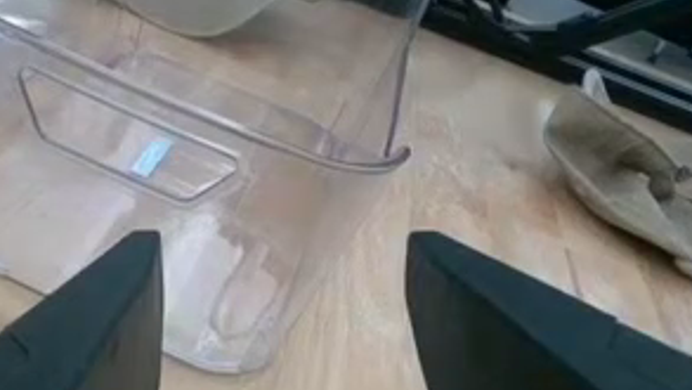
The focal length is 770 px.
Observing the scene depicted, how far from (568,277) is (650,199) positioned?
10.8 centimetres

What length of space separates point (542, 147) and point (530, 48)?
0.588 ft

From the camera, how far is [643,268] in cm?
49.1

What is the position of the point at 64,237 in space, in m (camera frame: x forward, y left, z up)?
(0.296, 0.113, -0.018)

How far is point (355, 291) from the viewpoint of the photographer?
0.356 meters

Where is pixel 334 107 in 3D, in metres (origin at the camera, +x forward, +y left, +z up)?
(0.511, 0.010, 0.058)

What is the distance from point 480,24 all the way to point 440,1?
1.96 inches

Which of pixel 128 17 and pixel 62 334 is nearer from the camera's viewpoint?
pixel 62 334

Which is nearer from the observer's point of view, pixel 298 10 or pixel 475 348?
pixel 475 348

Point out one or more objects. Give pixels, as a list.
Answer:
- clear bins (154, 91)

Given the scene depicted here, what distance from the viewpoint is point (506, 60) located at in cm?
73.2

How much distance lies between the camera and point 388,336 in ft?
1.117

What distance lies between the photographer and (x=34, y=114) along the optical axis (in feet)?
0.788

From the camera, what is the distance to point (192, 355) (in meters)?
0.284

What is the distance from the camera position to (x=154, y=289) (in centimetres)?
9.1

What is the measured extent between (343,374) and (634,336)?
0.786ft

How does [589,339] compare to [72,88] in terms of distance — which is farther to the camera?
[72,88]

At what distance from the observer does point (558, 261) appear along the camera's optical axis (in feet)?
1.491
